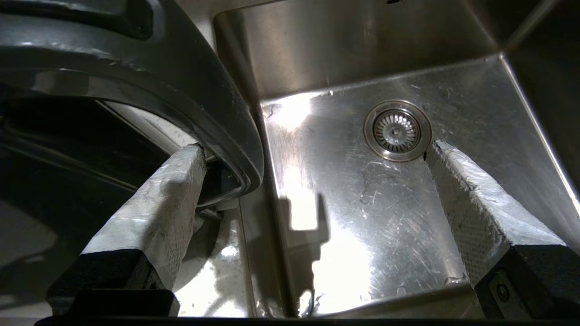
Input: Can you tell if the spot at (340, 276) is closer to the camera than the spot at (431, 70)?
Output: Yes
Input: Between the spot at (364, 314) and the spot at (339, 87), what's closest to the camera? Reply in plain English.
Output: the spot at (364, 314)
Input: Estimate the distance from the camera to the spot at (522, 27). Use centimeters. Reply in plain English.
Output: I'd estimate 48.1 centimetres.
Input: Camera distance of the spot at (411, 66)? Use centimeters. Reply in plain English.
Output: About 53.1 centimetres.
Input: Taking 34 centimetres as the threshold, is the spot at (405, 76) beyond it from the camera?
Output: Yes
